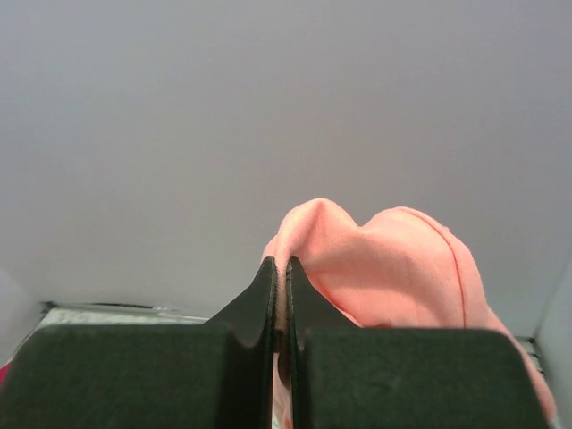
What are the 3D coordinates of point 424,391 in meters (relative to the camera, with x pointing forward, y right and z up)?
(0.030, 0.012, -0.015)

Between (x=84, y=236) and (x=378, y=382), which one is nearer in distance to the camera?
(x=378, y=382)

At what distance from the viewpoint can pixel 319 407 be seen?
1.21 inches

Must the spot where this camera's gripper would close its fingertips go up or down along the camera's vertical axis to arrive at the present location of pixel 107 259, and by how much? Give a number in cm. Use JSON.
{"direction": "down", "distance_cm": 7.8}

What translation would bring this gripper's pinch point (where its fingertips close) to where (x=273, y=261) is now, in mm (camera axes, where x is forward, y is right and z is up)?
(-15, -4, 3)

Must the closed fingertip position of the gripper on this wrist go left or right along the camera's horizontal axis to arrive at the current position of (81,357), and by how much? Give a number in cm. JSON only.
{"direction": "left", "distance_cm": 1.7}

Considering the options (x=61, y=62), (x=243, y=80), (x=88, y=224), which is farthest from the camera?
(x=88, y=224)

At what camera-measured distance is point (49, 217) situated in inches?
30.20

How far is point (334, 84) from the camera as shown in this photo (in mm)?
446

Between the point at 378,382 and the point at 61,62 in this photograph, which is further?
the point at 61,62

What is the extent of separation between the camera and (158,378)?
0.031 m

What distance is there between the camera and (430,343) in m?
0.033

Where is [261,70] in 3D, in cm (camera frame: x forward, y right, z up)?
(45.8, -3.3, 19.4)

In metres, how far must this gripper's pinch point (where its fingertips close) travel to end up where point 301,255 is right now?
0.010

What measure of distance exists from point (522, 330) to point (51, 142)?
0.926m

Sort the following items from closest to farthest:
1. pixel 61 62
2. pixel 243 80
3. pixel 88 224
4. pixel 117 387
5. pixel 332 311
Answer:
pixel 117 387
pixel 332 311
pixel 243 80
pixel 61 62
pixel 88 224

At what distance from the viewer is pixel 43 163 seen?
2.165 ft

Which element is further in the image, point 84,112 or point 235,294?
point 235,294

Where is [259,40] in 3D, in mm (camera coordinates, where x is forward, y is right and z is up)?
(436, -33, 222)

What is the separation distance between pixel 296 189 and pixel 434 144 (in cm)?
21.5

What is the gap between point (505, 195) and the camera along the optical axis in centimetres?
48.3

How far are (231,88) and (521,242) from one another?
1.586 feet

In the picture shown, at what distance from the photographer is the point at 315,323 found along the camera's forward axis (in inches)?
3.09

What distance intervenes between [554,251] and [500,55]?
12.45 inches

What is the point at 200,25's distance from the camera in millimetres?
441

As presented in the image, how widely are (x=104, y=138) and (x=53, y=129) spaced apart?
0.323ft

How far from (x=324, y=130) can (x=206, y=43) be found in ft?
0.634
